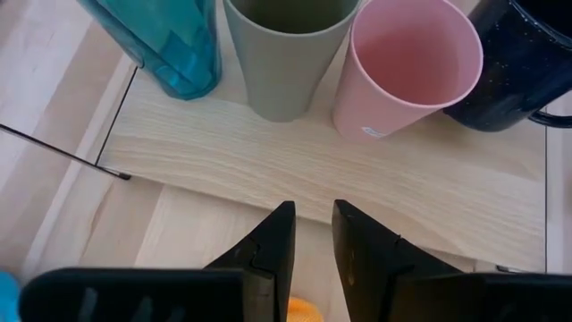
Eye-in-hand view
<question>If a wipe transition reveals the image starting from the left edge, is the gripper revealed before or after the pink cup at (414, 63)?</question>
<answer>before</answer>
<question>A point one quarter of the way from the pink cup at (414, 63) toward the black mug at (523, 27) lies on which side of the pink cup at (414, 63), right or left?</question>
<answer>right</answer>
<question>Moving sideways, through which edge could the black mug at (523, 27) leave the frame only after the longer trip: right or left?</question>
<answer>left</answer>
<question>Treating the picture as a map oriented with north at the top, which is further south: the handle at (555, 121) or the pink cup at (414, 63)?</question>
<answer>the handle</answer>
